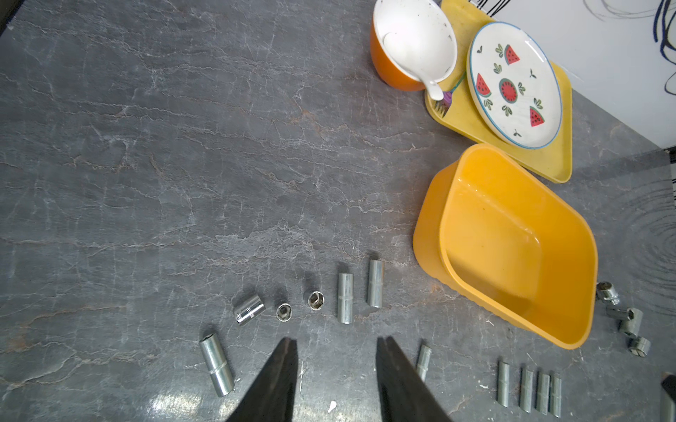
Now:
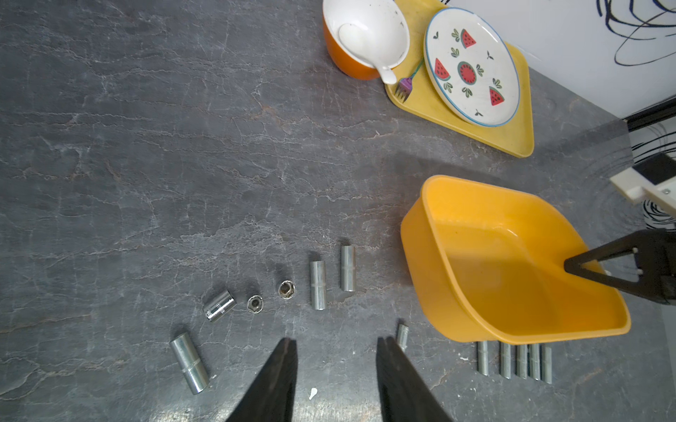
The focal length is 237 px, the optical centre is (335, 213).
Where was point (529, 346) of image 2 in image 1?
[552, 379]
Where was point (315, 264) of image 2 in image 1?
[344, 276]
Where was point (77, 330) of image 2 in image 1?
[113, 321]
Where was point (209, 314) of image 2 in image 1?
[239, 318]
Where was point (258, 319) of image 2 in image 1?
[284, 326]
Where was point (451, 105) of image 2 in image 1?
[490, 123]
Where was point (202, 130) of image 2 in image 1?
[243, 130]
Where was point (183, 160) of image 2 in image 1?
[223, 159]
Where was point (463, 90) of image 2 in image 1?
[503, 108]
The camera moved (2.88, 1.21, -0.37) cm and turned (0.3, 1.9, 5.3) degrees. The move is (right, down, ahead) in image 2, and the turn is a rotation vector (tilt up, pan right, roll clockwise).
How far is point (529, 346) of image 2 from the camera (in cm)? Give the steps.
In image 1: (552, 379)
Lens distortion: small, but non-square pixels can throw off triangulation
Depth: about 35.3 cm
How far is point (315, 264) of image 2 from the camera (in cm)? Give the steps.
In image 1: (344, 276)
Lens distortion: small
Corrected for the turn = (344, 276) rotated by (-0.3, -1.9, -5.3) degrees = (342, 277)
Disparity in x = 342 - 315 = 27 px
Pixels from centre = 342 - 335 = 7 px
Depth = (focal length * move right - pixels from centre * move ahead) / disparity = (237 * 2.88 - 7 * (-0.37)) / 27 = (682.56 - (-2.59)) / 27 = 685.15 / 27 = 25.4 cm
